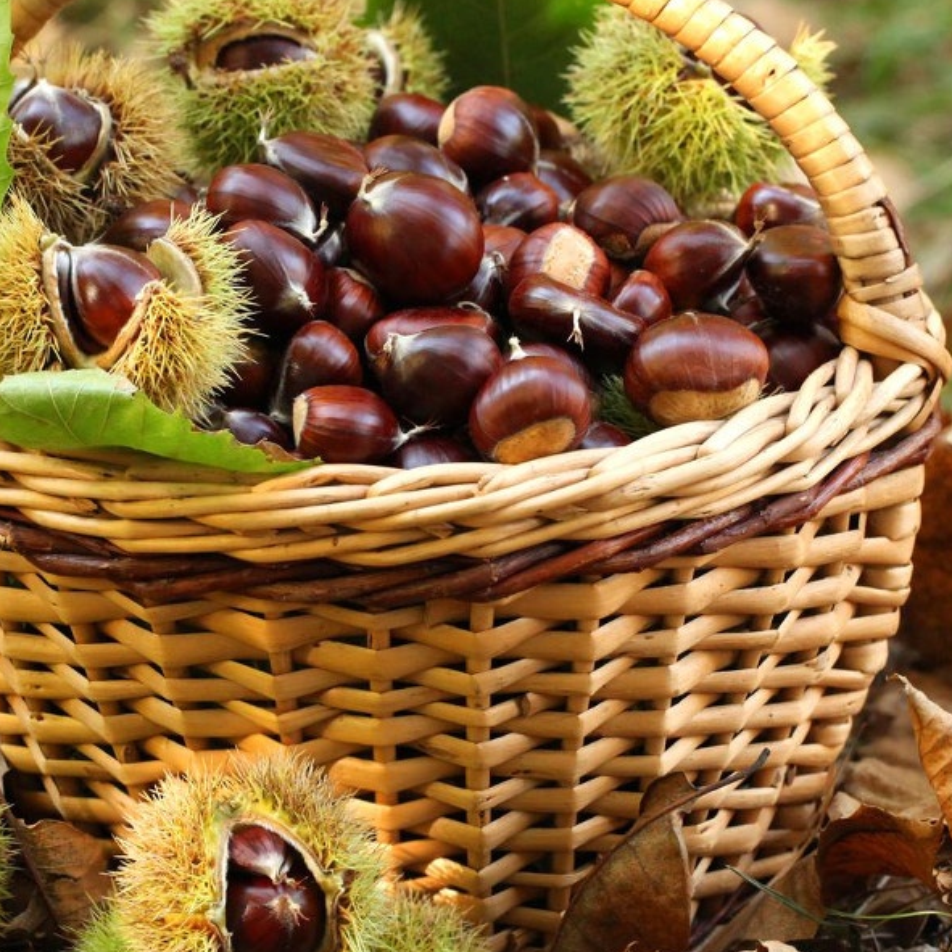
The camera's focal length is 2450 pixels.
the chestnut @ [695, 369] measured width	32 millimeters.
